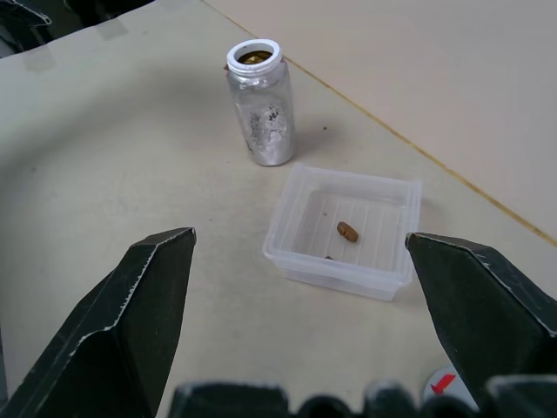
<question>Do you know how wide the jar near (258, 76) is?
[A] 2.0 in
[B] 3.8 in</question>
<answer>[A]</answer>
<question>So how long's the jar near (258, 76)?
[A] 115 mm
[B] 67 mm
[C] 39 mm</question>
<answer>[A]</answer>
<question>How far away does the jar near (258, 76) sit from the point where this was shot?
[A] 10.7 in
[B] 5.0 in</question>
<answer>[A]</answer>
